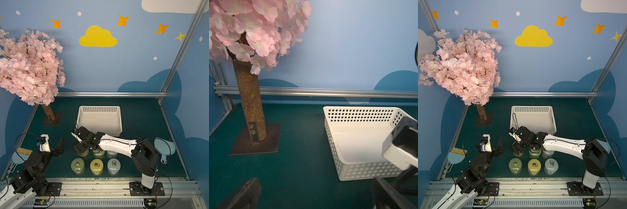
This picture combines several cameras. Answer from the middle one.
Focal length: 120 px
sideways move needed to align with the white perforated basket located at <368, 170>? Tell me briefly.
It's 5.0in right.
How far are the fingers' ends from the trunk located at <249, 108>? Tell me briefly.
Approximately 11.8in.
Would the white perforated basket located at <368, 170> remain out ahead of the end effector after it moves 10in forward? Return a boolean.
False
